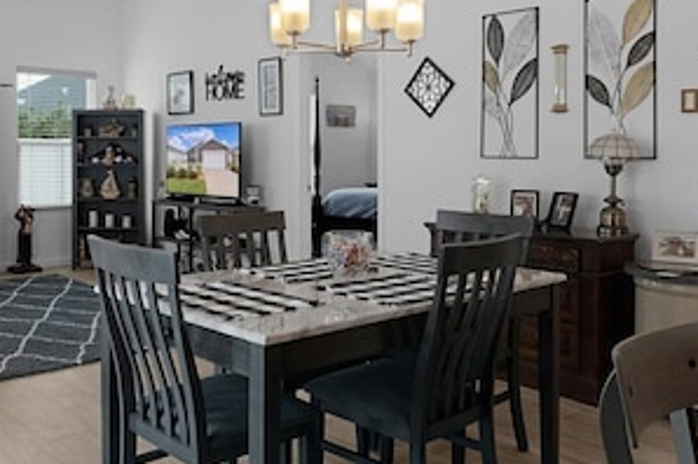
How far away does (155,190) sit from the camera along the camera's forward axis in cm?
789

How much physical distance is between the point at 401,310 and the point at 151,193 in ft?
19.4

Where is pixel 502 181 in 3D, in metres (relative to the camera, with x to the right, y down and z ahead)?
(0.91, -0.32, 4.94)

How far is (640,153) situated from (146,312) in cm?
305

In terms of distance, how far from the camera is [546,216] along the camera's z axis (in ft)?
15.4

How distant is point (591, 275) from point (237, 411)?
226 cm

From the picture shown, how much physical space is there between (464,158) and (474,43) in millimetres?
725

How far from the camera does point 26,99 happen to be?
24.9 feet

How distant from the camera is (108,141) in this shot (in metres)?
7.58

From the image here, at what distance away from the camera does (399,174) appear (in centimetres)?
547

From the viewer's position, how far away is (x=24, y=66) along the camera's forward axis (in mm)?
7459

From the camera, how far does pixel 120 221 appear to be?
7.68m

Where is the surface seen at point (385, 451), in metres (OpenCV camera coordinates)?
(0.12, 0.83, 3.11)

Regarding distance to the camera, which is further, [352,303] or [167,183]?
[167,183]

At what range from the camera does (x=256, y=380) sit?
83.9 inches

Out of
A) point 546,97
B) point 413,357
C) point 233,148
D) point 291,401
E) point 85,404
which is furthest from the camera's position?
point 233,148

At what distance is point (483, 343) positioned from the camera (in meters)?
2.65

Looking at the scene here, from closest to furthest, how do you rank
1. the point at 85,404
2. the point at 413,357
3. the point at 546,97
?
the point at 413,357
the point at 85,404
the point at 546,97

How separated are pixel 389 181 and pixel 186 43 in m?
2.94

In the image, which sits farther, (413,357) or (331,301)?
(413,357)

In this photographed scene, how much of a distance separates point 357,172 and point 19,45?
3848 millimetres

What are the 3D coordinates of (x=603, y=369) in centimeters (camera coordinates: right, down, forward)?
(121, 65, 410)
